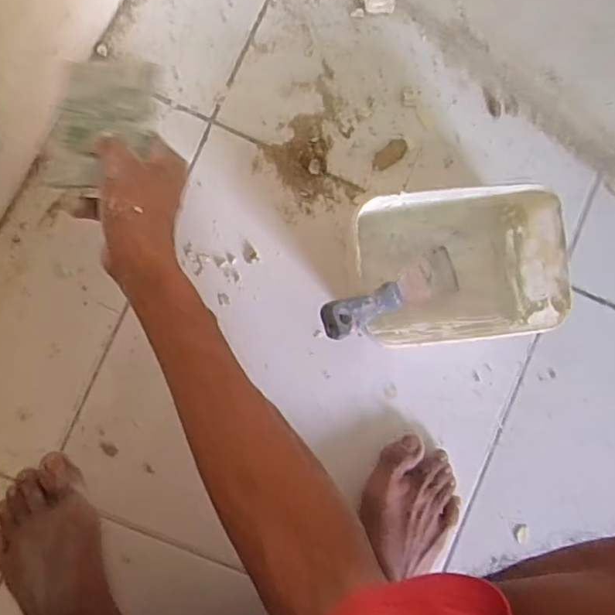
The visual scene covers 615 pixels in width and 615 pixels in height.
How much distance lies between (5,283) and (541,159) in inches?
22.53

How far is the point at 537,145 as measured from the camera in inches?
23.99

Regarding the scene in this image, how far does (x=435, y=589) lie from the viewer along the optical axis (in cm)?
28.5

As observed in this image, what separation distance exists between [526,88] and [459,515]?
44.9 centimetres

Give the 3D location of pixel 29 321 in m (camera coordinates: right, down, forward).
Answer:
(-0.272, 0.013, 0.546)

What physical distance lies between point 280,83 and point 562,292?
0.345 m

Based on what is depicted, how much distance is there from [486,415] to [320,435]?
0.567ft

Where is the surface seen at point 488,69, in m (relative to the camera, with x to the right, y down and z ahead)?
(0.191, -0.252, 0.592)

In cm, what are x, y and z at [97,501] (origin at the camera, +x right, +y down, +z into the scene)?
(-20.6, 19.0, 55.0)

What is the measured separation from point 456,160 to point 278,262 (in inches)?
8.61

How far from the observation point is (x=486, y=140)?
23.92 inches

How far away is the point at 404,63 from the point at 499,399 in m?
0.366

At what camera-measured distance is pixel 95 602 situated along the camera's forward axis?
50.0cm

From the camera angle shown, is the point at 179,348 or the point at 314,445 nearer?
the point at 179,348

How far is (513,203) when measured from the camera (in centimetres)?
57.2

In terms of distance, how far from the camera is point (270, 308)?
56.7 centimetres

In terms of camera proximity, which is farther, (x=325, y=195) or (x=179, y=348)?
(x=325, y=195)

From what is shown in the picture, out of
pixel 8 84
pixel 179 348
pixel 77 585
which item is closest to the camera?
pixel 179 348

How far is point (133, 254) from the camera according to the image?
0.376 meters

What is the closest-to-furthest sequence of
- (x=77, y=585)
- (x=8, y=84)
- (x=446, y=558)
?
(x=8, y=84) < (x=77, y=585) < (x=446, y=558)

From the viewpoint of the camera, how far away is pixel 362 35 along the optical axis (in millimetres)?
584

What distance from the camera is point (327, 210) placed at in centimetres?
57.7
